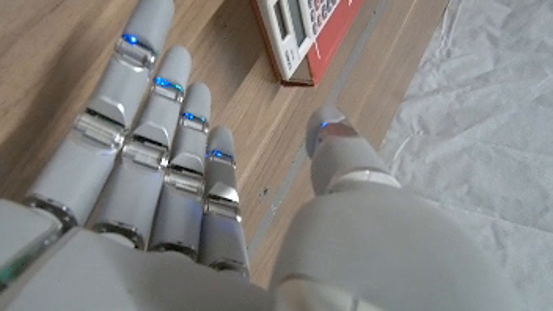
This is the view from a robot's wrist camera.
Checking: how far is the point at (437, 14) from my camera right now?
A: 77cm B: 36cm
A
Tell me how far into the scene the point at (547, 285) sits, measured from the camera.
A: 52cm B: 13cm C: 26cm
A
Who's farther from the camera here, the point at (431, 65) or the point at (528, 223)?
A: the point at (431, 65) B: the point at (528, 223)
A
